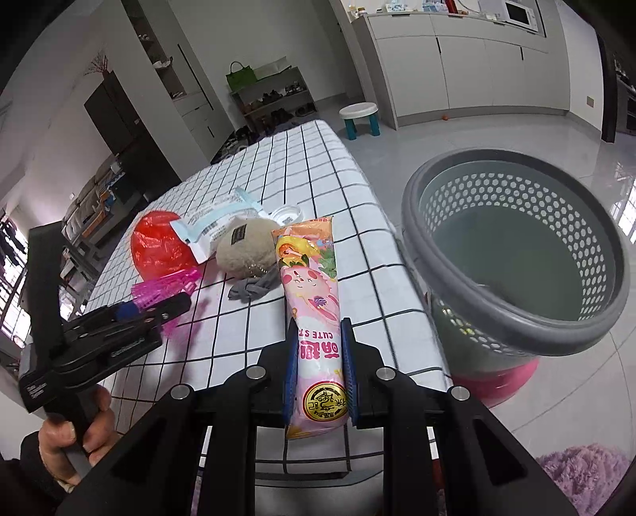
Measured from the camera, the surface at column 135, row 260 is 0.24 m away.
distance from the surface at column 119, row 332 to the surface at column 135, row 260 is roughly 0.16 m
In this photo, of the surface at column 505, row 410 and the surface at column 333, row 447, the more distant one is the surface at column 505, row 410.
